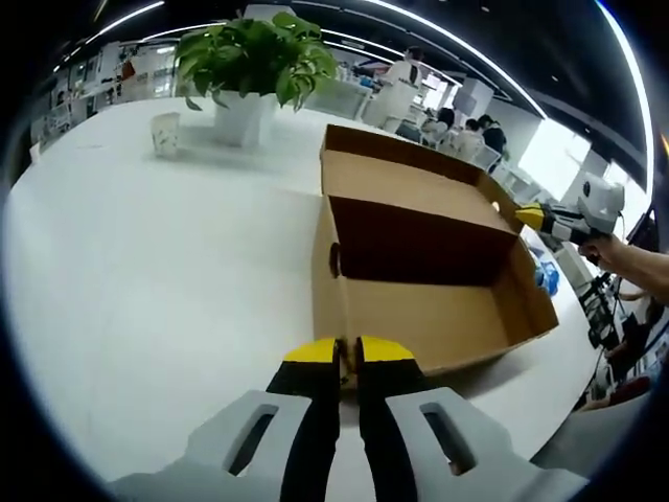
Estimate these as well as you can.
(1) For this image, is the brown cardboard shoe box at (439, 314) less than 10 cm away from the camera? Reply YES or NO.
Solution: NO.
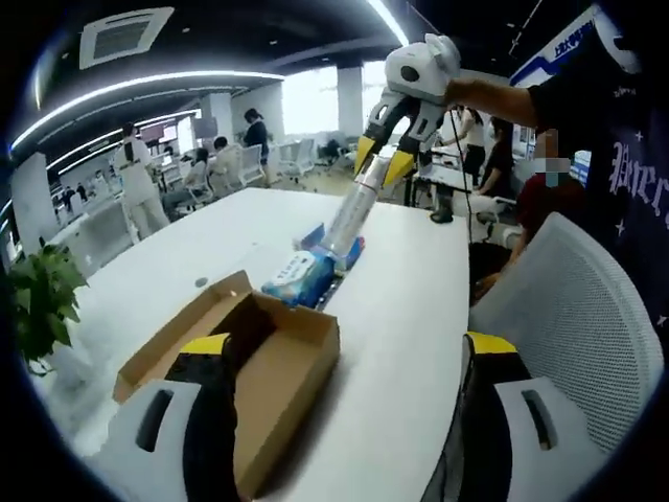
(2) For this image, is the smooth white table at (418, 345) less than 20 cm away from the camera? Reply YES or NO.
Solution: NO.
